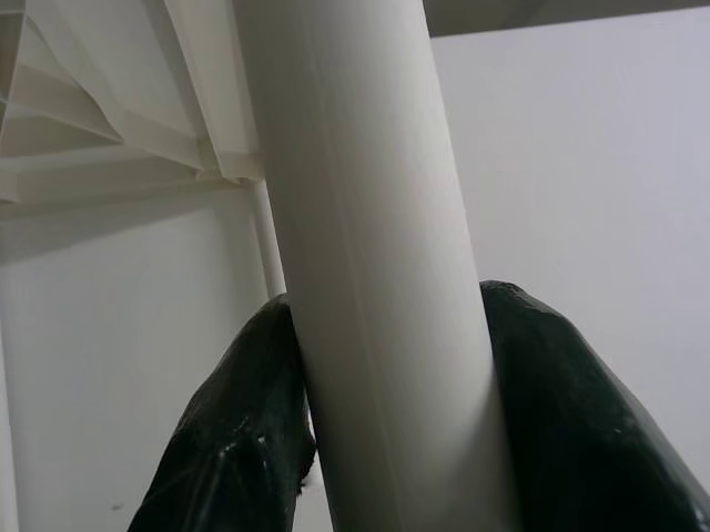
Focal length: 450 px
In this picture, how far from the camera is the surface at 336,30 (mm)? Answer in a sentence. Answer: Seen from the camera, the surface at 336,30 lies at a depth of 66 millimeters.
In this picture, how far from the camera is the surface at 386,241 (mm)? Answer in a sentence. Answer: Seen from the camera, the surface at 386,241 lies at a depth of 66 millimeters.
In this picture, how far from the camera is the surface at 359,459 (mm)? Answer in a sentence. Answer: Seen from the camera, the surface at 359,459 lies at a depth of 68 millimeters.
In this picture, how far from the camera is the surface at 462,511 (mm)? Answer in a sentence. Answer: Seen from the camera, the surface at 462,511 lies at a depth of 63 millimeters.
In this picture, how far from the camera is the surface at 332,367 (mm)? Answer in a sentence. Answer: Seen from the camera, the surface at 332,367 lies at a depth of 69 millimeters.
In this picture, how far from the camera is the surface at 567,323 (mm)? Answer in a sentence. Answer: Seen from the camera, the surface at 567,323 lies at a depth of 68 millimeters.
